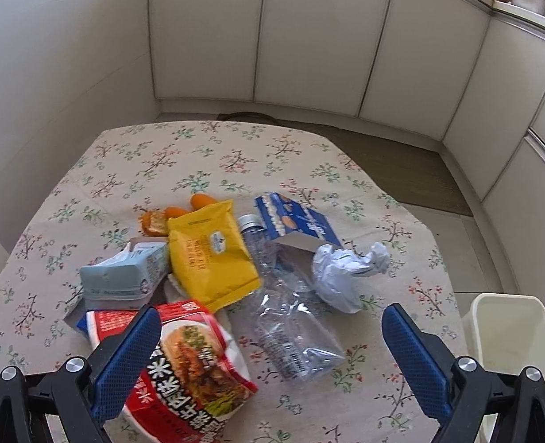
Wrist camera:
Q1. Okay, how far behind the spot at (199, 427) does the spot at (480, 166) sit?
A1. 59.0 centimeters

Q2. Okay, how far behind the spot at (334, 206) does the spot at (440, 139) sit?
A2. 61.4 centimeters

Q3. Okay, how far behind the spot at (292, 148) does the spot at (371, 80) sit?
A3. 40.1 centimeters

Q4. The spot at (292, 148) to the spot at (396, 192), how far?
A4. 53.5 centimeters

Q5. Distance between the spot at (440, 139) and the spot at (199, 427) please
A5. 124.6 centimeters

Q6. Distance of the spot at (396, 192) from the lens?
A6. 82.8 centimeters

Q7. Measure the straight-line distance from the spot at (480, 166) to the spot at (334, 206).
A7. 75.7 centimeters

